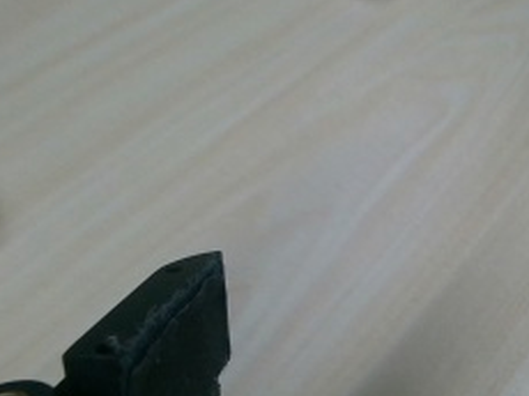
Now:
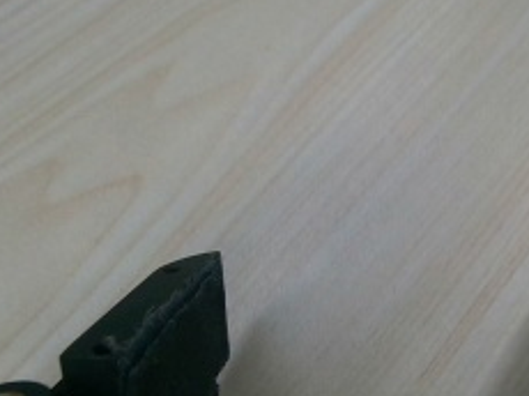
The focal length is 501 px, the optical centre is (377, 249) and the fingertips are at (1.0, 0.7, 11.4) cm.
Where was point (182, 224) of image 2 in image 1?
[284, 323]
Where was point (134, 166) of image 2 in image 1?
[245, 277]
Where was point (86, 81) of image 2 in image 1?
[204, 204]
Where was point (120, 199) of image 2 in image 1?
[237, 302]
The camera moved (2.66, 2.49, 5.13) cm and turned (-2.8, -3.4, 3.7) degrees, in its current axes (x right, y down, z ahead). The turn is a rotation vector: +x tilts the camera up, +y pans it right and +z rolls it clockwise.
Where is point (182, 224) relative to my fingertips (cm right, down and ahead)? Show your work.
In image 1: (284, 323)
Lens distortion: small
Without the rotation = (284, 323) rotated by (2.8, 3.4, -3.7) degrees = (319, 302)
Disparity in x = 319 − 182 = 137 px
Pixels from centre = 319 − 377 = -58 px
Depth = (focal length × move right − pixels from centre × move ahead) / disparity = (501 × 2.66 − (-58) × 5.13) / 137 = (1332.66 − (-297.54)) / 137 = 1630.2 / 137 = 11.9 cm
Right of the camera = (x − centre x) × depth / focal length = (182 − 377) × 11.9 / 501 = -4.6 cm
Down from the camera = (y − centre y) × depth / focal length = (224 − 249) × 11.9 / 501 = -0.6 cm
Offset = (right, down, depth) − fingertips = (-4.6, -0.6, 11.9) − (1.0, 0.7, 11.4) = (-5.6, -1.3, 0.5) cm
Would closing now pinch that exact spot? no
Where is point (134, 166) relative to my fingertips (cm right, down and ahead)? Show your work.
In image 1: (245, 277)
Lens distortion: small
Without the rotation = (245, 277) rotated by (2.8, 3.4, -3.7) degrees = (278, 260)
Disparity in x = 278 − 134 = 144 px
Pixels from centre = 278 − 377 = -99 px
Depth = (focal length × move right − pixels from centre × move ahead) / disparity = (501 × 2.66 − (-99) × 5.13) / 144 = (1332.66 − (-507.87)) / 144 = 1840.53 / 144 = 12.8 cm
Right of the camera = (x − centre x) × depth / focal length = (134 − 377) × 12.8 / 501 = -6.2 cm
Down from the camera = (y − centre y) × depth / focal length = (166 − 249) × 12.8 / 501 = -2.1 cm
Offset = (right, down, depth) − fingertips = (-6.2, -2.1, 12.8) − (1.0, 0.7, 11.4) = (-7.2, -2.8, 1.4) cm
Would closing now pinch that exact spot? no
